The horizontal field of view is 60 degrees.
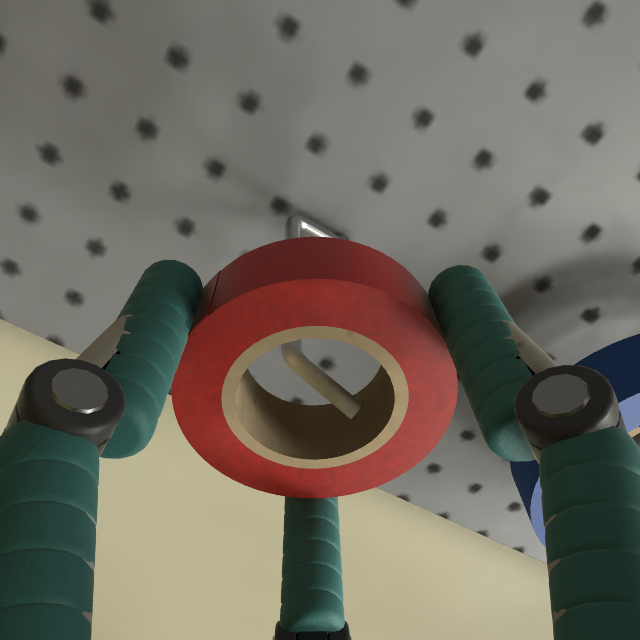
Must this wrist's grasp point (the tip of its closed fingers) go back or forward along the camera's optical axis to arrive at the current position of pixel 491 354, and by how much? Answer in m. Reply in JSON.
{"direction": "back", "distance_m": 0.033}

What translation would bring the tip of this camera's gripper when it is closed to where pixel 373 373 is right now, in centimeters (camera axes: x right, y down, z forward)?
(2.4, 0.9, 10.9)

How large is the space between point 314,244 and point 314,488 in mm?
60

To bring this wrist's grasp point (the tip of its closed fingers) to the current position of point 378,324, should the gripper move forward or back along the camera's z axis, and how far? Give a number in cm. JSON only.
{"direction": "back", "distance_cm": 1.8}

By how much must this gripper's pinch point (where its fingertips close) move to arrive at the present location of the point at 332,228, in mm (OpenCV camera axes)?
(6, -47, 75)

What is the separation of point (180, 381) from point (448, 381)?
5.7 cm

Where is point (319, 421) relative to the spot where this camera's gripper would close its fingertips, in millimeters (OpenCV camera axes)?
(1, 12, 13)

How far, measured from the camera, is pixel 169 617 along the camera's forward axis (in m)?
0.381

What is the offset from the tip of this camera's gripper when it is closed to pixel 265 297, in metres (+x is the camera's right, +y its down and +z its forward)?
(-0.009, -0.018, -0.022)

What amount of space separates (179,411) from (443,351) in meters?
0.058

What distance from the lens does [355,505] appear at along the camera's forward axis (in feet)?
1.044

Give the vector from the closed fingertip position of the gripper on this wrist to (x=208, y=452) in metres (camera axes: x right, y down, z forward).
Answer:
(-0.025, 0.017, 0.000)

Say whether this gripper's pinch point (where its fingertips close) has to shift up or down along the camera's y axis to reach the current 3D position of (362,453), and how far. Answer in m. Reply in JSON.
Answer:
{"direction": "down", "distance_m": 0.018}

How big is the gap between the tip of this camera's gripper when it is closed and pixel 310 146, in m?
0.093

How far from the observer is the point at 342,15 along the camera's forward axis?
16.8cm

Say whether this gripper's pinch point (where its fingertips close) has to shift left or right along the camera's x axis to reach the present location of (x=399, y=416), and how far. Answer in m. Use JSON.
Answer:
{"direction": "right", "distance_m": 0.019}

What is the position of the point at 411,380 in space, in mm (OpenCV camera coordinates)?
(20, 13, 119)

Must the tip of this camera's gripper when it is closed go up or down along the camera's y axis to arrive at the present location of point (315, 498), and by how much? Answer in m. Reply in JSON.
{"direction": "down", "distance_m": 0.031}

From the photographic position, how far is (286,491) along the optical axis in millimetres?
137

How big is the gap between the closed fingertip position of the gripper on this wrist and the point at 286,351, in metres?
0.009
